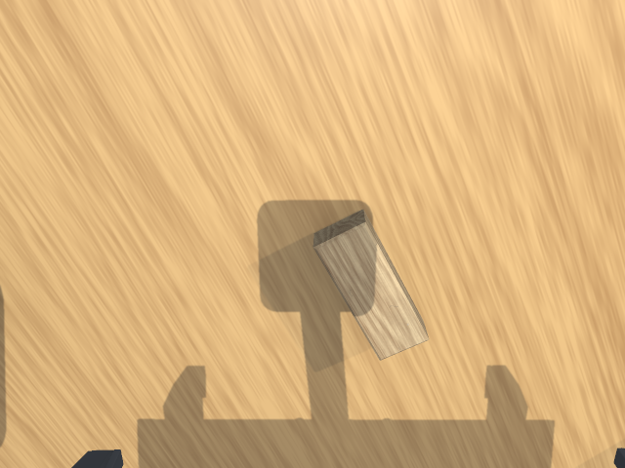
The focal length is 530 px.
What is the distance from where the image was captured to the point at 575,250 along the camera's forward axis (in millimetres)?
193

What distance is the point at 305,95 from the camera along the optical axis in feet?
0.574

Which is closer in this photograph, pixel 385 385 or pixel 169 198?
pixel 169 198

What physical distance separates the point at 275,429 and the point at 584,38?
0.622ft

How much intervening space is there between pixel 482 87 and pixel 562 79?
2.5cm

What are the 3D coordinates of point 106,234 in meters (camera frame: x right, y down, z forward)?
(-0.077, 0.000, 0.196)

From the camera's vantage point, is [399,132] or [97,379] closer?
[399,132]

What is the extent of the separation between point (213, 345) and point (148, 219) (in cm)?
5.8

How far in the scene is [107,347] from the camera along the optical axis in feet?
0.707

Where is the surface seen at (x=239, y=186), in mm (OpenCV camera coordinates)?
(-26, -17, 188)

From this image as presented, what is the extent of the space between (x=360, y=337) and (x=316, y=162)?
7.4cm

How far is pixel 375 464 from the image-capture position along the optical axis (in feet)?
0.769

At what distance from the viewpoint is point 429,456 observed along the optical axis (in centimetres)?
23.2

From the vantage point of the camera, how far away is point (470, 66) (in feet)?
0.558

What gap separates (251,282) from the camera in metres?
0.202

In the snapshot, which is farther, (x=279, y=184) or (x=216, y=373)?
(x=216, y=373)

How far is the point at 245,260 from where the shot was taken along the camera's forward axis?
7.82 inches
